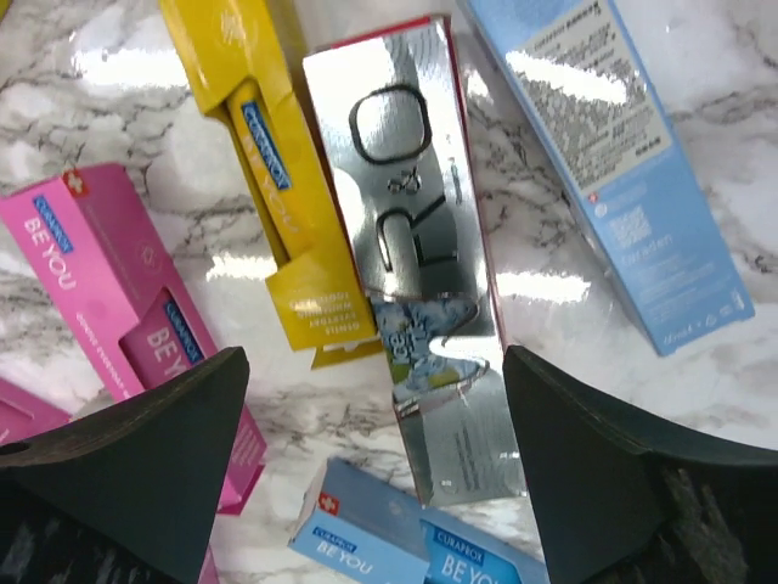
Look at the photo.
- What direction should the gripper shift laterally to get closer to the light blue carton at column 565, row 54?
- Right.
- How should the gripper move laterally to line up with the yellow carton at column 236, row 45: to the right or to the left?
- Left.
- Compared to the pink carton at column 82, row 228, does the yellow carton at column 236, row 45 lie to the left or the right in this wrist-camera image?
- Right.
